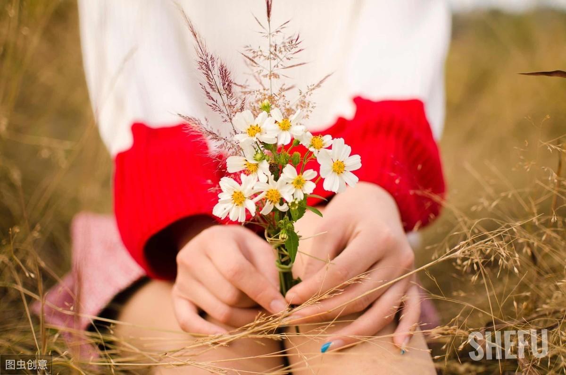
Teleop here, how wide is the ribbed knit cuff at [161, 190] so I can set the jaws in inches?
about 4.5 in
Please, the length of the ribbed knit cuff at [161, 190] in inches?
about 6.3 in
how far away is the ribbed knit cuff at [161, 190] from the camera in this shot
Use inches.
about 27.8 in
